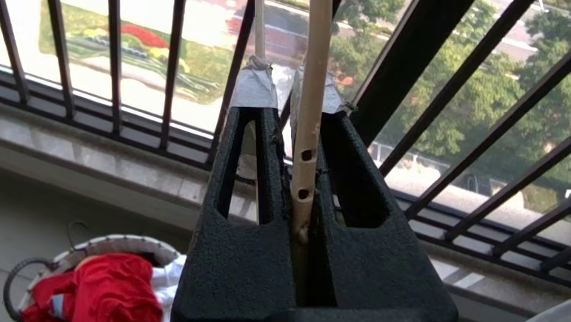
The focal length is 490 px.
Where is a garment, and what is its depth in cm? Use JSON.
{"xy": [93, 310], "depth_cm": 87.1}
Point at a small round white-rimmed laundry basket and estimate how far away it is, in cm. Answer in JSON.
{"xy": [142, 245], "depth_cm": 106.6}
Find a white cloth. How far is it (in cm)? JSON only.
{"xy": [166, 277], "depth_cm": 99.7}
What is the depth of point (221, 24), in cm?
89.0
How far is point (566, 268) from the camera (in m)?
1.164
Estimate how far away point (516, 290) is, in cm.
117.0
